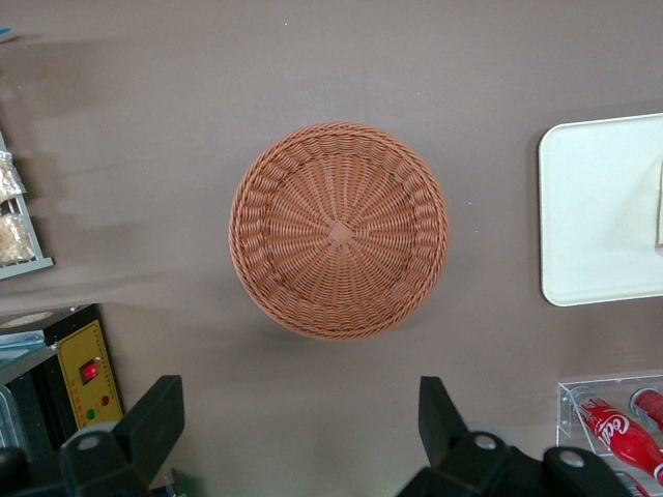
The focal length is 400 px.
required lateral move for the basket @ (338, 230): right
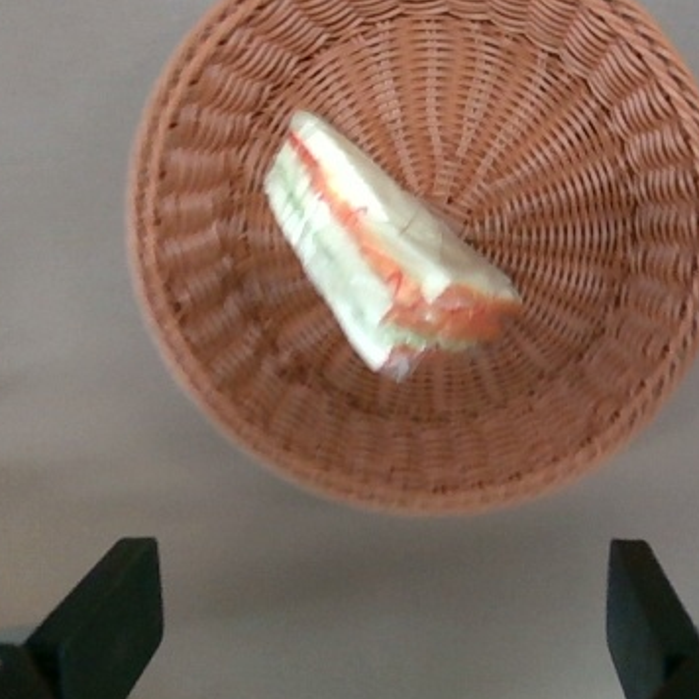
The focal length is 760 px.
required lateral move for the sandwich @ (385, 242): left
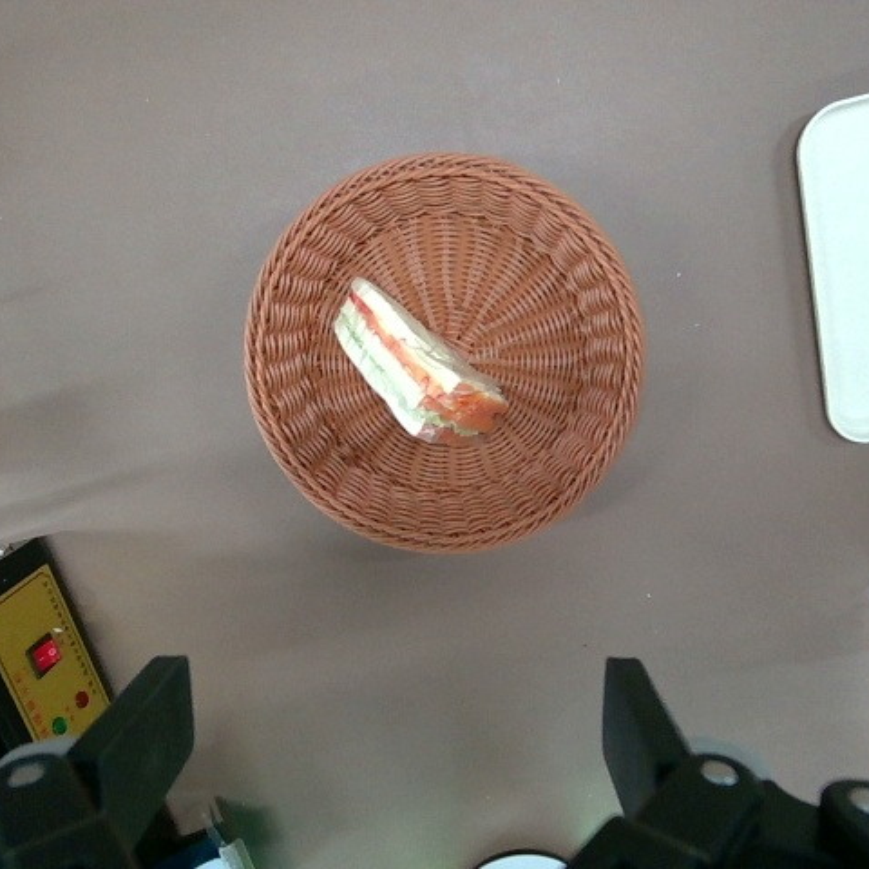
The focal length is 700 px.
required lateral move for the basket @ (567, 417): right
